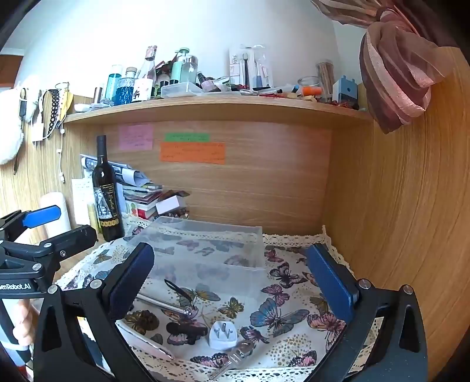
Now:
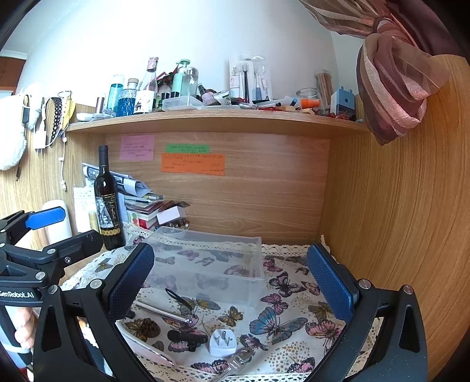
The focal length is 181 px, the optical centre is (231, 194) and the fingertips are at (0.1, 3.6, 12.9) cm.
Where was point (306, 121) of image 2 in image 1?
[308, 108]
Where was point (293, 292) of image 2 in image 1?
[295, 283]
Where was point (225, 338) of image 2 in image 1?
[225, 330]
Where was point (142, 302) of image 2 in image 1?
[141, 293]
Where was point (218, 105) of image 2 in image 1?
[219, 92]
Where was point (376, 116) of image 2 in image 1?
[380, 103]
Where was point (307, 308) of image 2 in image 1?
[308, 300]
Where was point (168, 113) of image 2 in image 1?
[167, 100]
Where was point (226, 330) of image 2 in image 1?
[226, 322]
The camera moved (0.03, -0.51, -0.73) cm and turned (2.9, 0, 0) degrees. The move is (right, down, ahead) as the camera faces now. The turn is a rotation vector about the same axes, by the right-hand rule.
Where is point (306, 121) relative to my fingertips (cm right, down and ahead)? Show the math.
Match in image 1: (308, 108)
Lens distortion: too large to triangulate
Estimated depth ≈ 26.6 cm
Right of the camera ≈ 12.5 cm
Down from the camera ≈ -12.3 cm
Offset = (right, down, depth) − fingertips = (12.5, -12.3, 26.6) − (0.1, 3.6, 12.9) = (12.4, -15.9, 13.7) cm
Would the fingertips close on that exact spot? no
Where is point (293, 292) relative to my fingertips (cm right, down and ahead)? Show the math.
Match in image 1: (295, 283)
Lens distortion: too large to triangulate
Estimated depth ≈ 30.1 cm
Right of the camera ≈ 12.1 cm
Down from the camera ≈ 19.1 cm
Offset = (right, down, depth) − fingertips = (12.1, 19.1, 30.1) − (0.1, 3.6, 12.9) = (12.0, 15.5, 17.2) cm
Would the fingertips close on that exact spot? no
